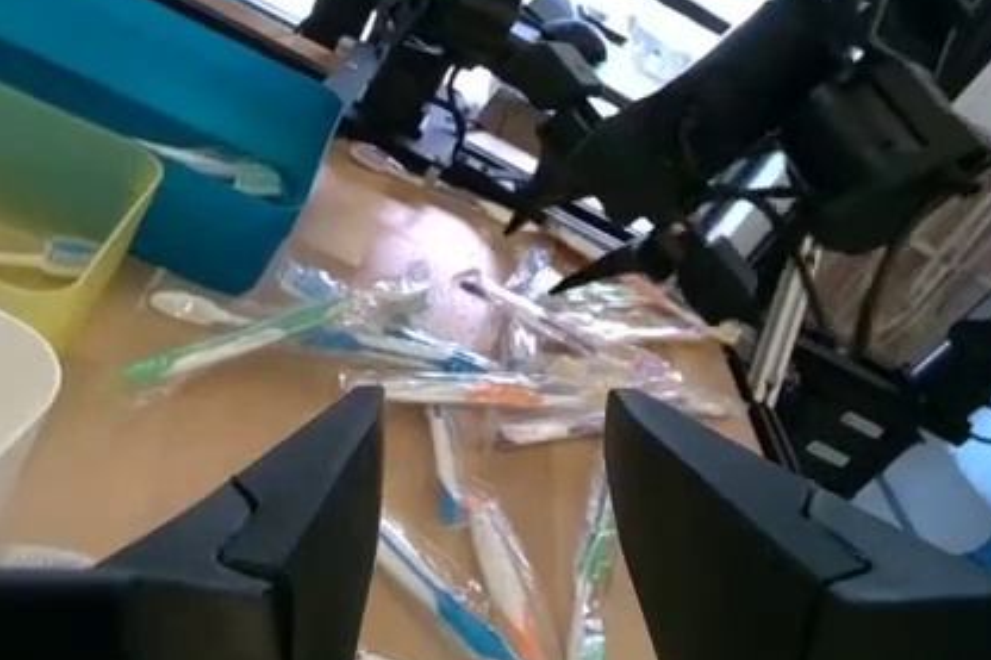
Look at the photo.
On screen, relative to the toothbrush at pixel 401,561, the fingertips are higher.
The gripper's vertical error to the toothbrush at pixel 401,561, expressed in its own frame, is 165 mm down.
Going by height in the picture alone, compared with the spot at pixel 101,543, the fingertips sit higher.
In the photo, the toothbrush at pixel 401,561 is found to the left of the gripper.
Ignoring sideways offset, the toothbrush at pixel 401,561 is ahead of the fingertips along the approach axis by 170 mm.
